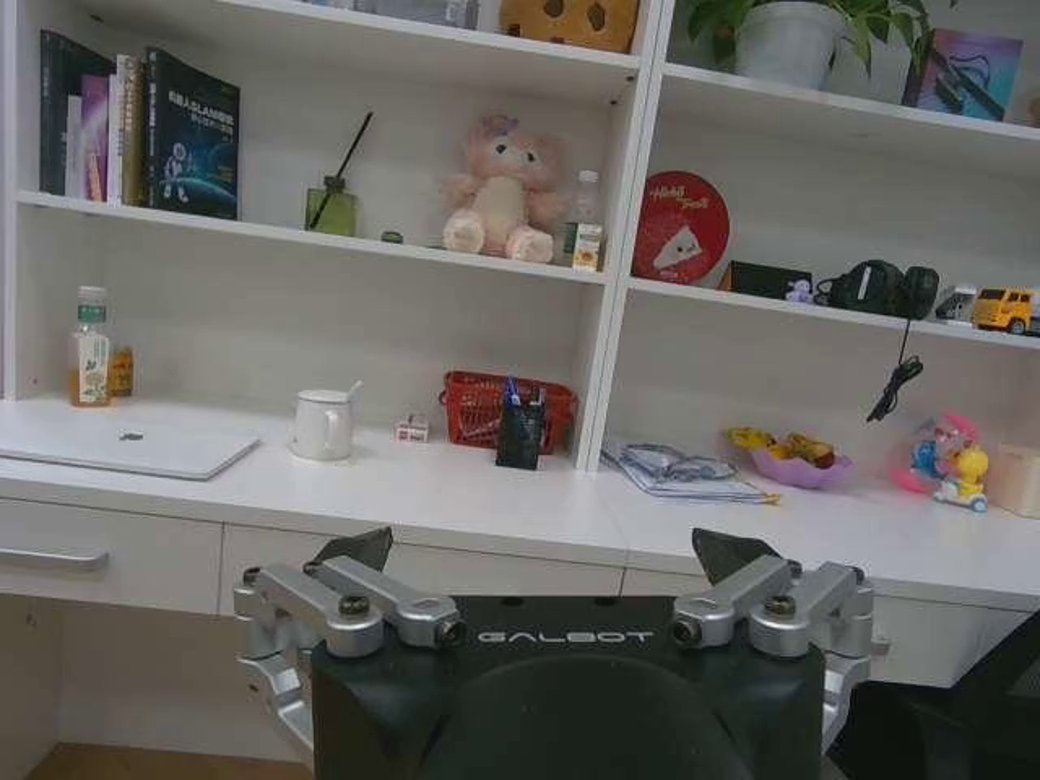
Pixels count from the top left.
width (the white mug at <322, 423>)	9cm.
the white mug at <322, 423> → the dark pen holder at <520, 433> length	32cm.
